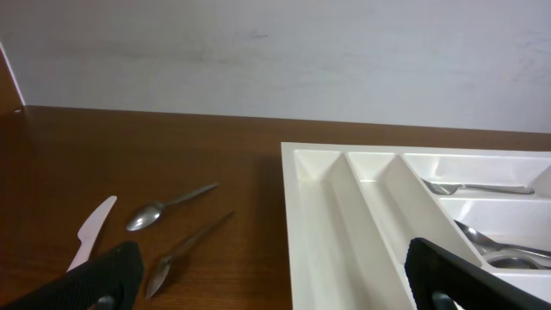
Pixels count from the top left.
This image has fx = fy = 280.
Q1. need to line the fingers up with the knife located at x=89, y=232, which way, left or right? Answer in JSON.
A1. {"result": "left"}

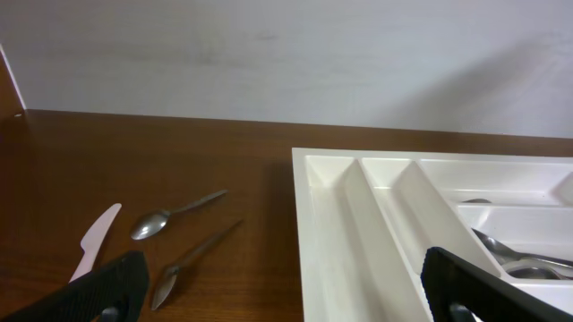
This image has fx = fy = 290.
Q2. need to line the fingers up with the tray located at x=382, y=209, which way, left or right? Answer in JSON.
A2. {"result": "right"}

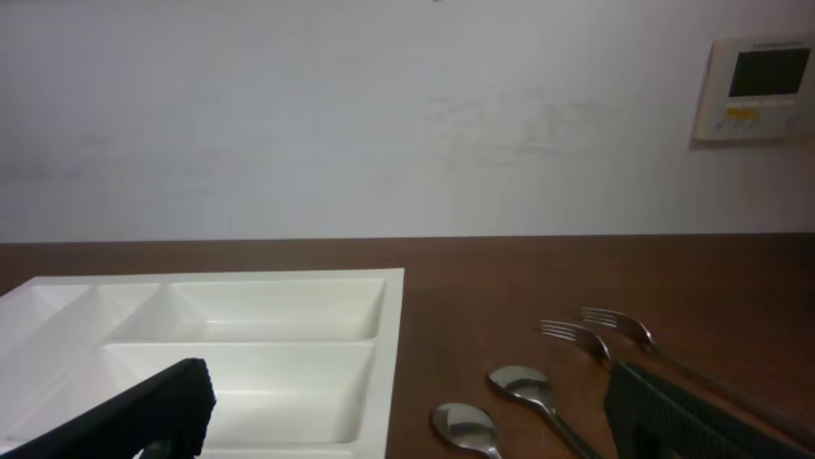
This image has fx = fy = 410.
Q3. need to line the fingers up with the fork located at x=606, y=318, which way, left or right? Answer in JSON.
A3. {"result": "right"}

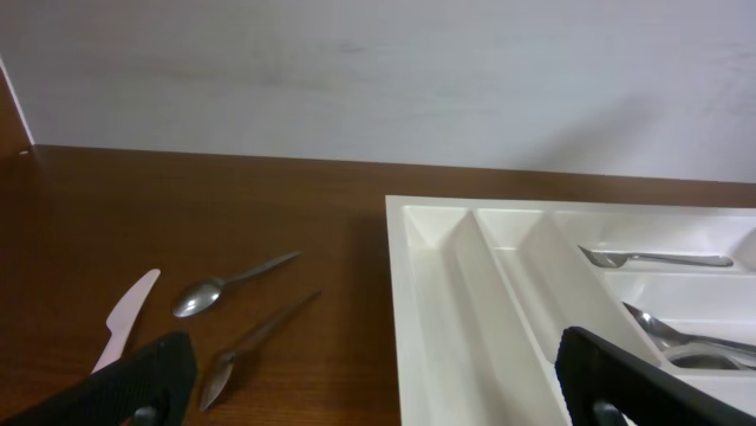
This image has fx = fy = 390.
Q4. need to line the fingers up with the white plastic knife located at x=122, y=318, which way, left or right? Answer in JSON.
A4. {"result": "left"}

